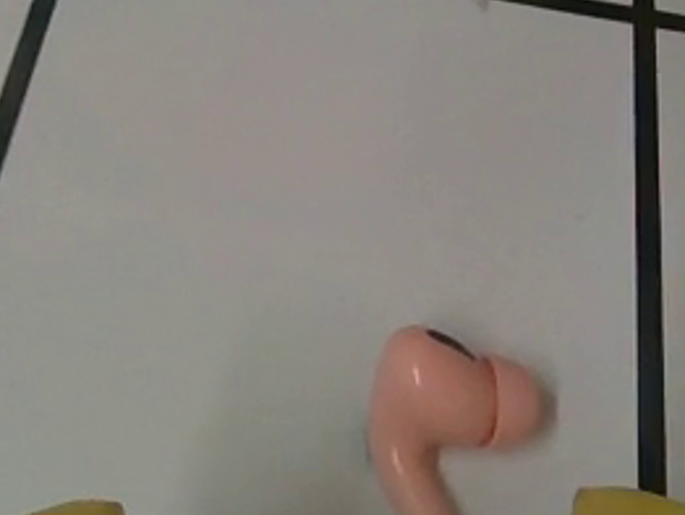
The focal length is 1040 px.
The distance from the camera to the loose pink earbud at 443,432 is 14.1 cm.
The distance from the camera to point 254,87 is 16.2 cm.
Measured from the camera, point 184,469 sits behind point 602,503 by 5.2 cm.
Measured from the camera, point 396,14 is 17.1 cm away.
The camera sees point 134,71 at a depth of 16.1 cm.
